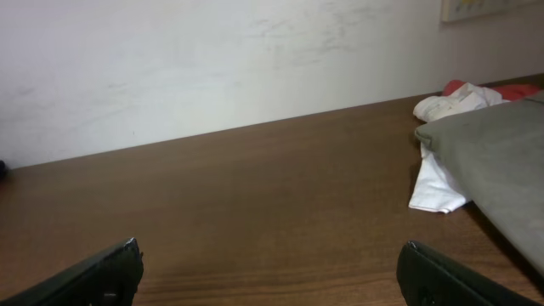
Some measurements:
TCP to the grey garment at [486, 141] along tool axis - 258 mm.
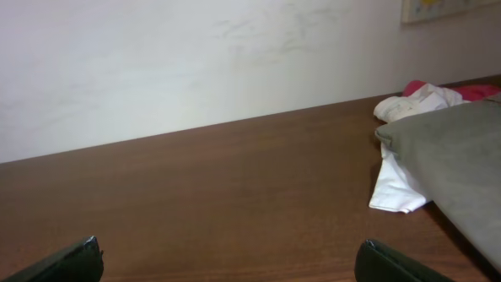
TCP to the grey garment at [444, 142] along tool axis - 256 mm.
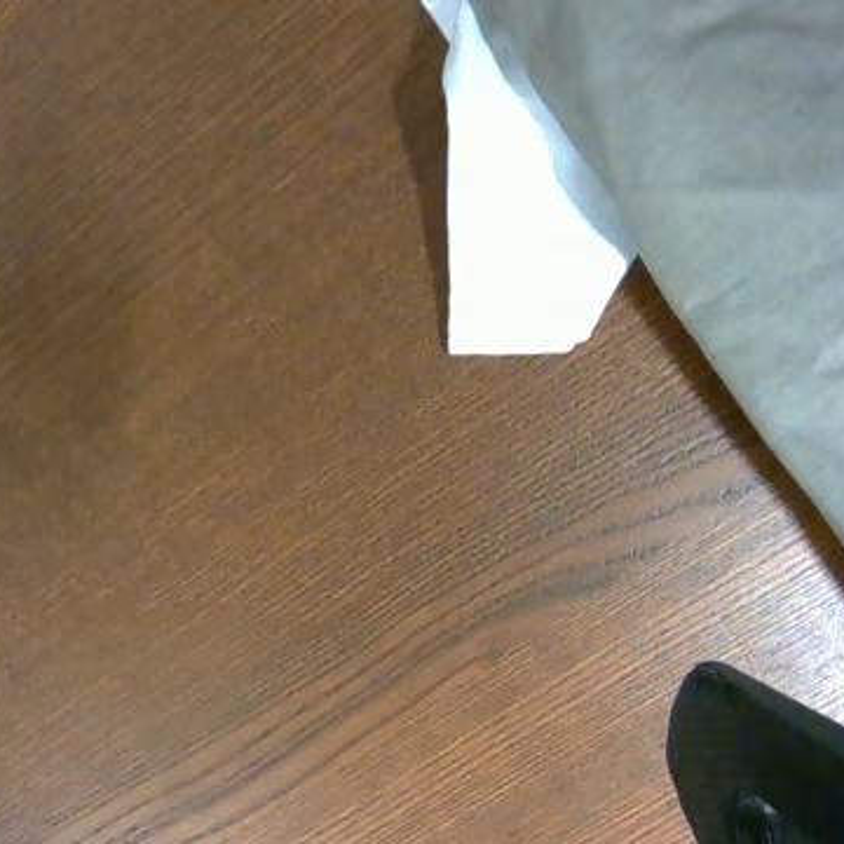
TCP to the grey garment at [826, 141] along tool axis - 147 mm.
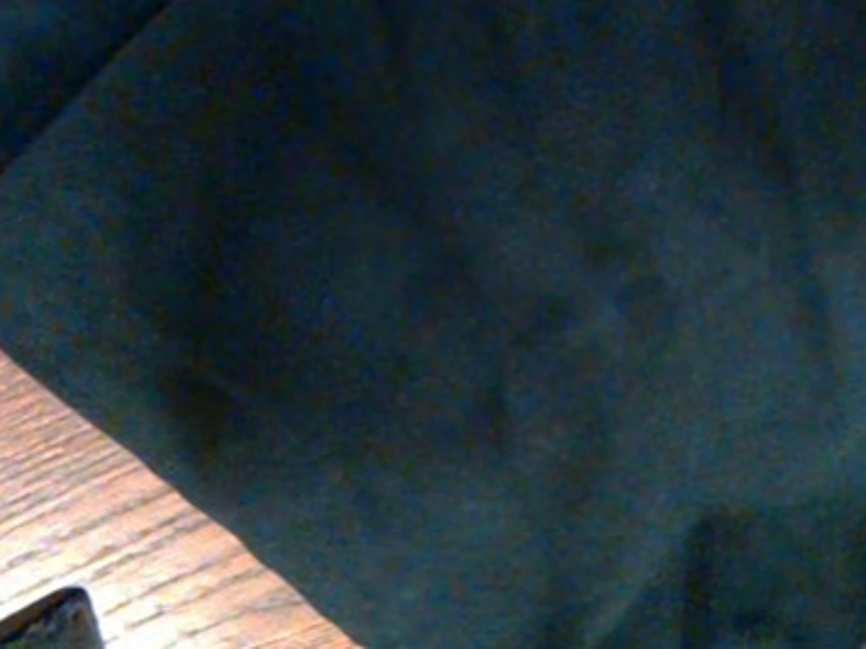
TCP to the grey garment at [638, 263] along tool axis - 68 mm.
